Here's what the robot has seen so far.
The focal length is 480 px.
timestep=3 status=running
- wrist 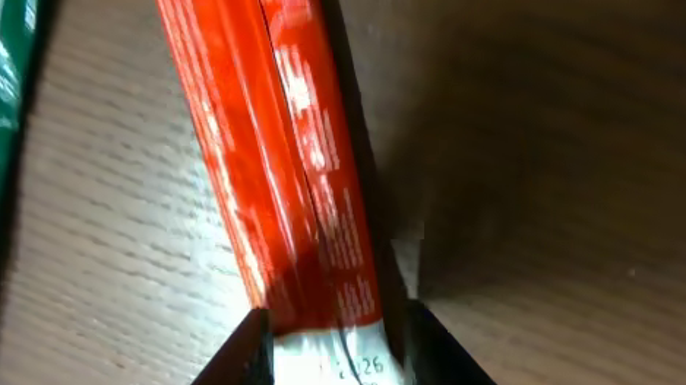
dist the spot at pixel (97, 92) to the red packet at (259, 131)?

roughly 0.043 meters

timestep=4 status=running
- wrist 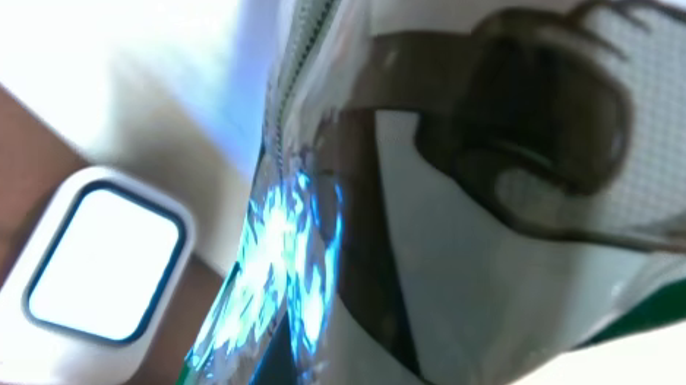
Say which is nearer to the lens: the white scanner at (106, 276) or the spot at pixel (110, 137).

the white scanner at (106, 276)

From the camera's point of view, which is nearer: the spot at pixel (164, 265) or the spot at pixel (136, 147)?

the spot at pixel (164, 265)

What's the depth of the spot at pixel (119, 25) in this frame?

roughly 0.269 meters

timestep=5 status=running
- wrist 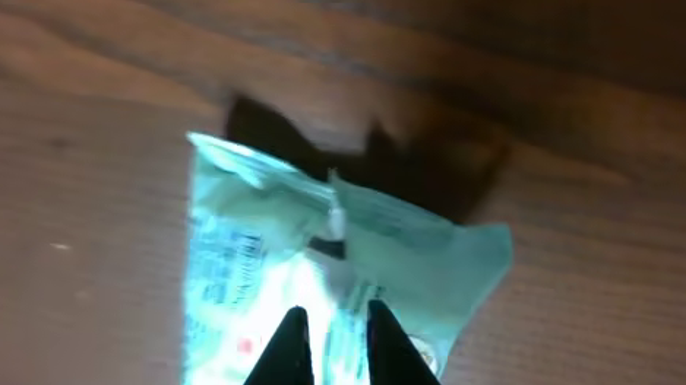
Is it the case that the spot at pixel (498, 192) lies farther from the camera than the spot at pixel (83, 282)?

nope

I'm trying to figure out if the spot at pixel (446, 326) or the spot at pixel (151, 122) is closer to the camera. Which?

the spot at pixel (446, 326)

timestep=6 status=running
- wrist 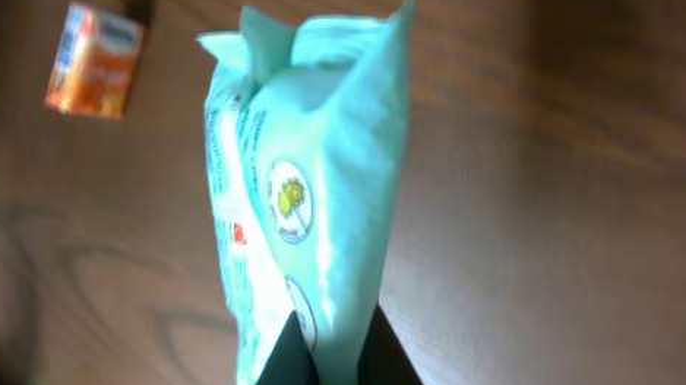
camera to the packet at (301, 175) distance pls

roughly 0.081 meters

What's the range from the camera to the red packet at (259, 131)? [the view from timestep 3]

roughly 0.083 meters

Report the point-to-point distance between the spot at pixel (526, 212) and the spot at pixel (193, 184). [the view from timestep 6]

roughly 0.221 meters

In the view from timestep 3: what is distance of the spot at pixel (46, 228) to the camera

roughly 0.114 meters

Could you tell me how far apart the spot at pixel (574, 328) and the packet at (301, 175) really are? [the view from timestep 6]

roughly 0.219 meters

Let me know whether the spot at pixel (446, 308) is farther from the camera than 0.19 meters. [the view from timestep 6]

yep

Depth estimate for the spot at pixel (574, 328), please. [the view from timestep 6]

roughly 0.247 meters

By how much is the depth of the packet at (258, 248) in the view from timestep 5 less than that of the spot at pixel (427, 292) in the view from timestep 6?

0.159 meters

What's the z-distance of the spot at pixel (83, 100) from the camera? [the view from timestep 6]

roughly 0.323 meters

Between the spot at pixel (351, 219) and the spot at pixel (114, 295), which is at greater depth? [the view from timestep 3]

the spot at pixel (114, 295)

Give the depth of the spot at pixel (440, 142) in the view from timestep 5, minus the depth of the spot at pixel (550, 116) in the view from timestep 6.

-0.120 meters

